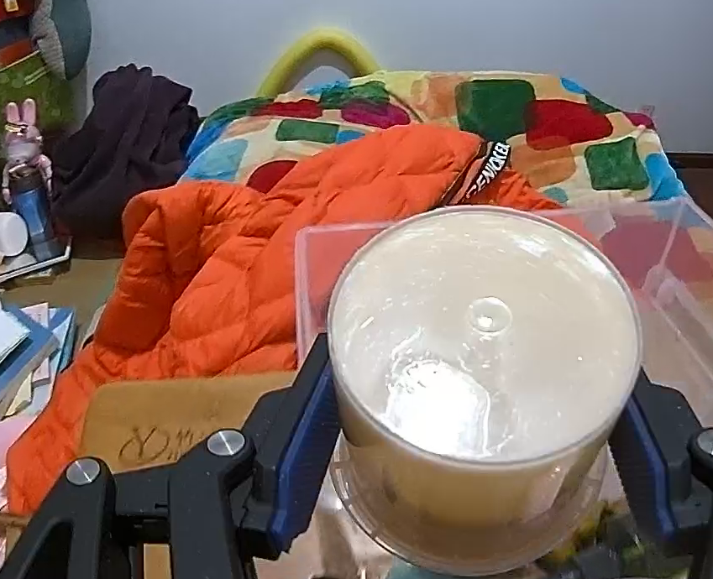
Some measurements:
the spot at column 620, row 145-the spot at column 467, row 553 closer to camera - The spot at column 467, row 553
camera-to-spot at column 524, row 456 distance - 77 millimeters
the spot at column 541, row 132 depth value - 840 millimeters
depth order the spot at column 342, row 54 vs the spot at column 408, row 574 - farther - The spot at column 342, row 54
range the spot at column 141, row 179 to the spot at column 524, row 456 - 906 millimeters
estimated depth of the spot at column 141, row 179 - 855 millimeters
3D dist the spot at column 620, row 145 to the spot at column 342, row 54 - 1178 millimeters
